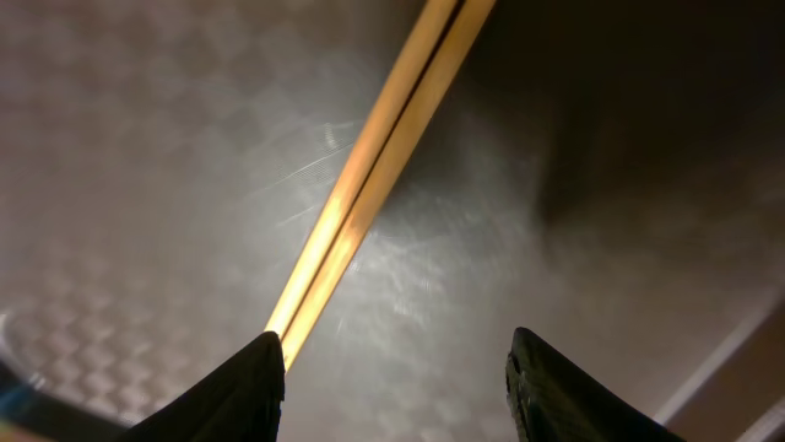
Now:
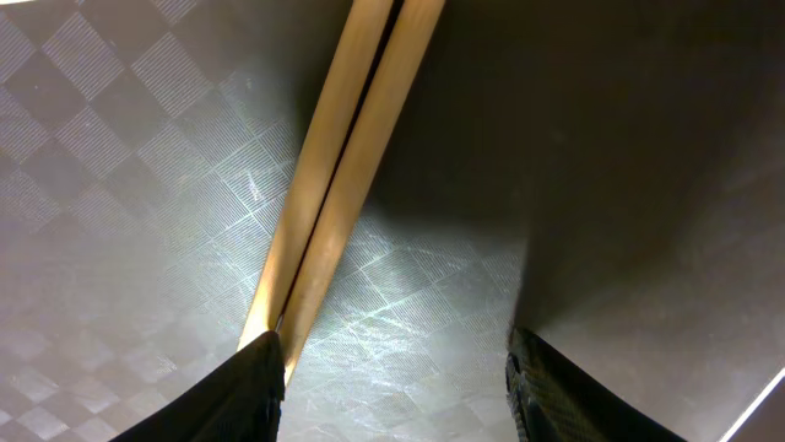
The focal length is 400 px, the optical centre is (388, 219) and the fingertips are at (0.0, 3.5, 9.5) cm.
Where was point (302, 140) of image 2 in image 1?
[374, 102]
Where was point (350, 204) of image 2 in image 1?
[399, 157]
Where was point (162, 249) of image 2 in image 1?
[251, 179]
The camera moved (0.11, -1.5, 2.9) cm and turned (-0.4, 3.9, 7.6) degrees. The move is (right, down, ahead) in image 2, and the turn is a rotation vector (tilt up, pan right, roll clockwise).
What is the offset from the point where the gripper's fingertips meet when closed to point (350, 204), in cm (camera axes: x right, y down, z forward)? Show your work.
Match in image 1: (399, 157)
Lens distortion: small
Without the rotation = (399, 157) rotated by (0.4, -3.9, -7.6) degrees = (363, 155)
Parallax in y = 155 − 204 = -49 px
Pixels from centre = 155 − 219 = -64 px
Depth = (focal length × move down − pixels from centre × move ahead) / parallax = (400 × (-1.5) − (-64) × 2.9) / (-49) = (-600 − (-185.6)) / (-49) = -414.4 / (-49) = 8.5 cm
Right of the camera = (x − centre x) × depth / focal length = (350 − 388) × 8.5 / 400 = -0.8 cm
Down from the camera = (y − centre y) × depth / focal length = (204 − 219) × 8.5 / 400 = -0.3 cm
Offset = (right, down, depth) − fingertips = (-0.8, -0.3, 8.5) − (0.0, 3.5, 9.5) = (-0.8, -3.8, -1.0) cm
Is that point where the fingertips would close? no
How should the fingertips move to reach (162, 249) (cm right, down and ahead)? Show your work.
Match in image 1: (251, 179)
Lens distortion: small
Without the rotation = (251, 179) rotated by (0.4, -3.9, -7.6) degrees = (215, 196)
Parallax in x = 215 − 162 = 53 px
Pixels from centre = 215 − 388 = -173 px
Depth = (focal length × move right − pixels from centre × move ahead) / parallax = (400 × 0.11 − (-173) × 2.9) / 53 = (44 − (-501.7)) / 53 = 545.7 / 53 = 10.3 cm
Right of the camera = (x − centre x) × depth / focal length = (162 − 388) × 10.3 / 400 = -5.8 cm
Down from the camera = (y − centre y) × depth / focal length = (249 − 219) × 10.3 / 400 = 0.8 cm
Offset = (right, down, depth) − fingertips = (-5.8, 0.8, 10.3) − (0.0, 3.5, 9.5) = (-5.8, -2.7, 0.8) cm
Is that point where the fingertips would close? no
